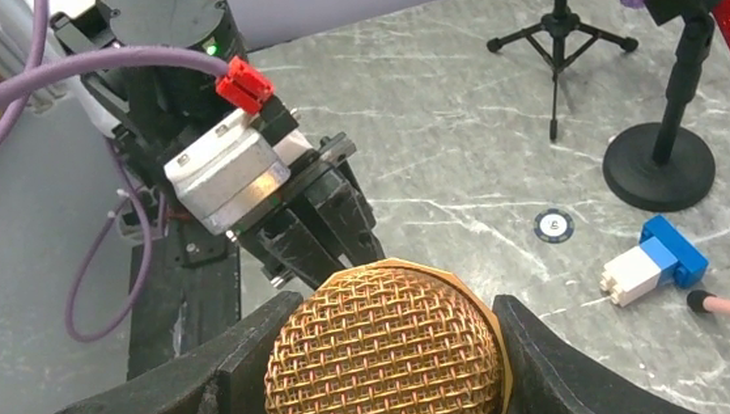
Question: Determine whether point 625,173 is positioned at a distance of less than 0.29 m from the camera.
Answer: no

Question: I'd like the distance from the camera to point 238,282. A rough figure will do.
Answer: 62 cm

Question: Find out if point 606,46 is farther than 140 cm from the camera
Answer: no

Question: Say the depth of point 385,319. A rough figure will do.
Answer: 11 cm

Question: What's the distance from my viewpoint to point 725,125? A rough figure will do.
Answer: 58 cm

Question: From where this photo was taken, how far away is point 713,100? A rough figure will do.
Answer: 60 cm

